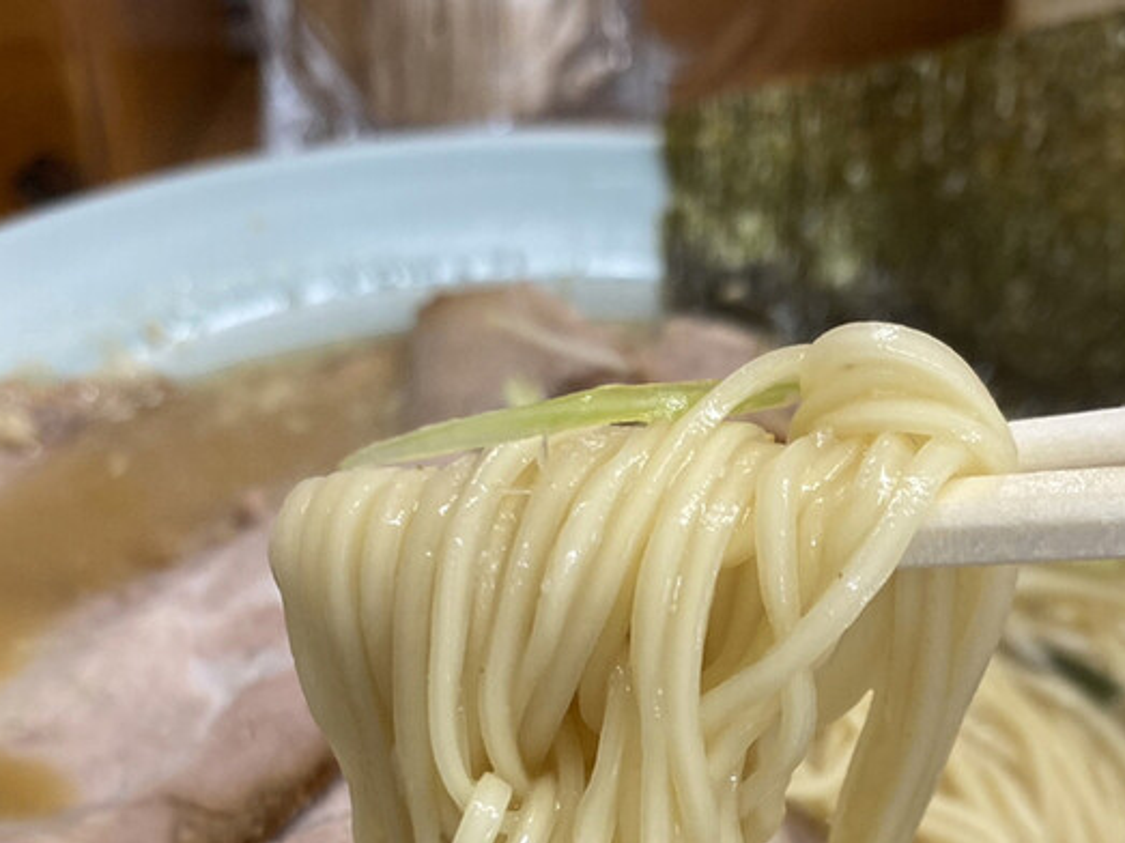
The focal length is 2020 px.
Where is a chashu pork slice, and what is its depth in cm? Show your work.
Position in the image: (549, 351)
Opposite edges: (411, 355), (764, 343)
Size in the image = √((764 − 411)² + (355 − 343)²) = 353 px
Physical size ≈ 4.7 cm
Distance = focal length × physical size / size in the image = 2020 × 4.7 / 353 = 26.9 cm
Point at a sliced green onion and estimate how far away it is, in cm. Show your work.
Position in the image: (556, 418)
Opposite edges: (340, 465), (792, 388)
Size in the image = √((792 − 340)² + (465 − 388)²) = 459 px
Physical size ≈ 3.3 cm
Distance = focal length × physical size / size in the image = 2020 × 3.3 / 459 = 14.5 cm
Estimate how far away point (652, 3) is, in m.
0.364
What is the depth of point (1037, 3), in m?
0.308
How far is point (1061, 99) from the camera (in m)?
0.267
